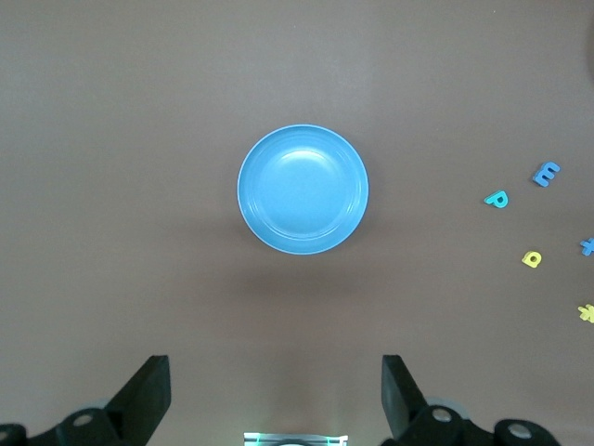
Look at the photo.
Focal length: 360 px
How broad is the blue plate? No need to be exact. around 199 mm
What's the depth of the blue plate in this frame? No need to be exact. around 561 mm
